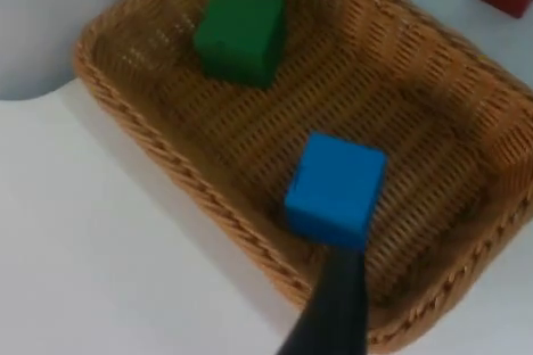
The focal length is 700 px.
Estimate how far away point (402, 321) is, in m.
0.370
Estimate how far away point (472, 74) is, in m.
0.454
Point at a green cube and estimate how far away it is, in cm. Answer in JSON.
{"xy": [240, 34], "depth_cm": 46.8}
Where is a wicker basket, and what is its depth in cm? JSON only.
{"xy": [371, 74], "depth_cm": 51.1}
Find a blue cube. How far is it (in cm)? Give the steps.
Pixel: (334, 190)
Endpoints: (320, 242), (346, 141)
Apparent span = √((346 − 320)² + (242 − 141)²) = 104 px
True span ≈ 6.7 cm
Distance from the camera = focal length × true span ÷ apparent span = 700 × 6.7 ÷ 104 = 45.1 cm
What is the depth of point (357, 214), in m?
0.403
